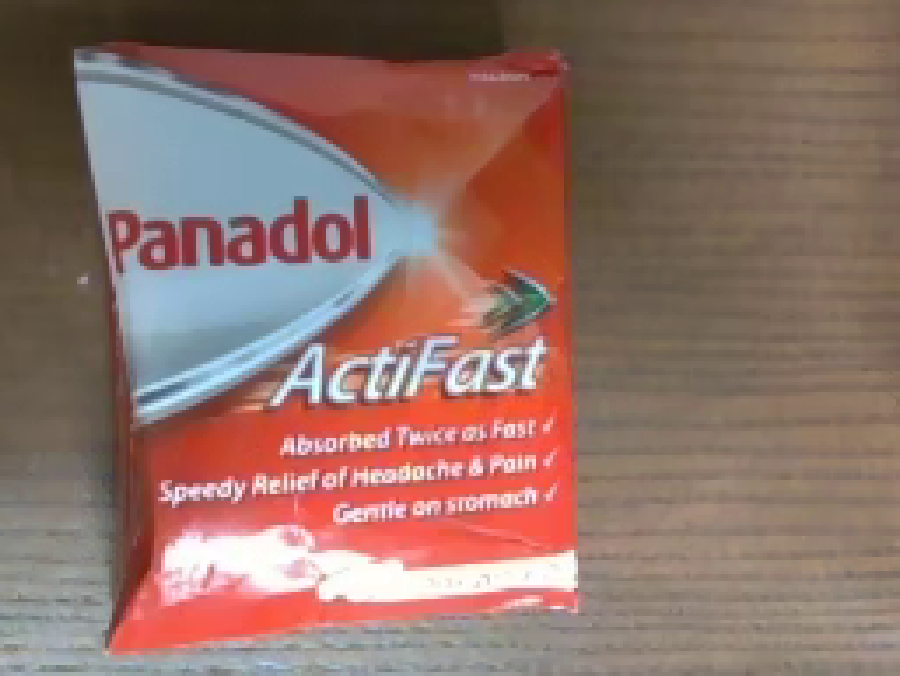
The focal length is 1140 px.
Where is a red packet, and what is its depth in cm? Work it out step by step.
Location: (327, 187)
Endpoints: (319, 57), (340, 620)
Size in the image = √((340 - 319)² + (620 - 57)²) = 563 px
Actual size ≈ 7.8 cm
Distance = focal length × actual size / size in the image = 1140 × 7.8 / 563 = 15.8 cm
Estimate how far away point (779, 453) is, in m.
0.203
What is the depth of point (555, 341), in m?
0.162
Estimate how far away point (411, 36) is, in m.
0.191
